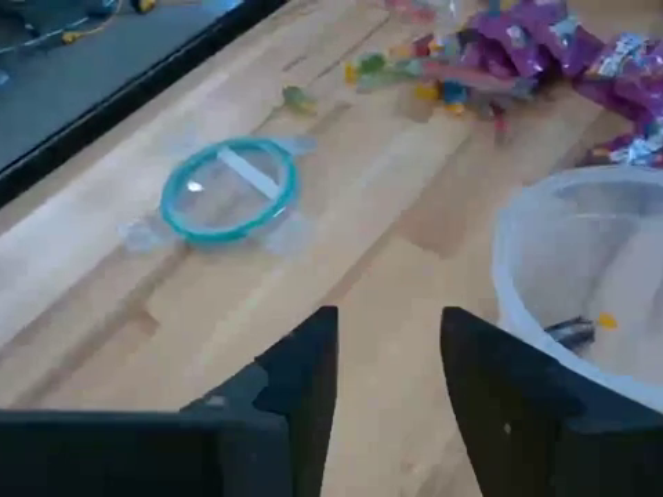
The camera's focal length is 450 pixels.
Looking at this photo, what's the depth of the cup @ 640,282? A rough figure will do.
approximately 22 centimetres

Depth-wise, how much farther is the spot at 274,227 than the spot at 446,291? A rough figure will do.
approximately 5 centimetres

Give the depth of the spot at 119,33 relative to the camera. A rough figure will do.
approximately 221 centimetres

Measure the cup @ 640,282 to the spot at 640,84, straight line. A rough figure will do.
approximately 19 centimetres

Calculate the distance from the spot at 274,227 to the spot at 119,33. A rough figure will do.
approximately 238 centimetres

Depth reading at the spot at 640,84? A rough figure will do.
approximately 33 centimetres

